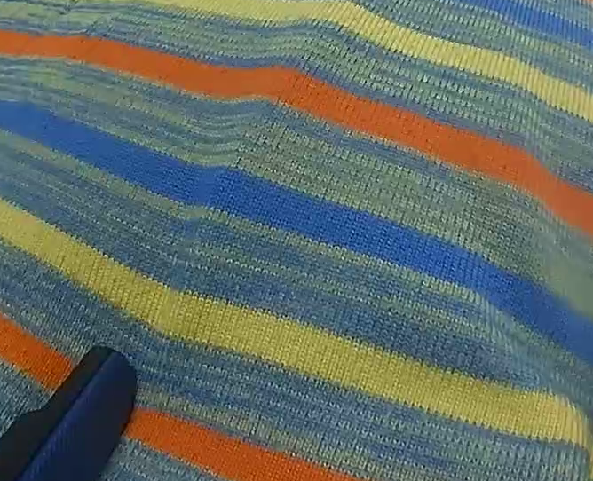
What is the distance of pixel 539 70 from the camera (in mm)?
119

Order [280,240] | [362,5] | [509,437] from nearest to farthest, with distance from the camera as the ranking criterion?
[509,437]
[280,240]
[362,5]

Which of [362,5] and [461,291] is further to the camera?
[362,5]

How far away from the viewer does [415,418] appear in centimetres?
8.5

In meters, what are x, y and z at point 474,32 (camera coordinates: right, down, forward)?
(0.044, -0.052, 0.125)

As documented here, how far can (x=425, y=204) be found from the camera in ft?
0.337

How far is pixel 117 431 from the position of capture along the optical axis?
0.091 m

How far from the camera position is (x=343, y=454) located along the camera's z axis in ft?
0.274

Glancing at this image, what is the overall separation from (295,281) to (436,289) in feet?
0.083

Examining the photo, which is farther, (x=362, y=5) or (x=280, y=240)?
(x=362, y=5)

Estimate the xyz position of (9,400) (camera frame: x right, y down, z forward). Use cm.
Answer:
(-5.8, 3.3, 9.4)

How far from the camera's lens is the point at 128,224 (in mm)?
110

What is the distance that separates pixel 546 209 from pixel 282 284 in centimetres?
5.5

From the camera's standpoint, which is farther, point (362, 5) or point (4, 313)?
point (362, 5)

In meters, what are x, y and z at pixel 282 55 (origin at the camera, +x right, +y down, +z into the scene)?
(-0.004, -0.044, 0.125)

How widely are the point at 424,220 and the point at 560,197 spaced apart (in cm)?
3.0

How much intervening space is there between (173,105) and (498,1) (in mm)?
91

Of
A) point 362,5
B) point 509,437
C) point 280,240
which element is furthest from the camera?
point 362,5

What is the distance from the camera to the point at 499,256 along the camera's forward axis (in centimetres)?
9.7

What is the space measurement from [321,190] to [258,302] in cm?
2.6

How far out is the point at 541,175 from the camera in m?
0.105

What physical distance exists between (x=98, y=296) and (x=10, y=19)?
10.7 centimetres

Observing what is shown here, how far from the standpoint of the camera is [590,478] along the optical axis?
0.261ft
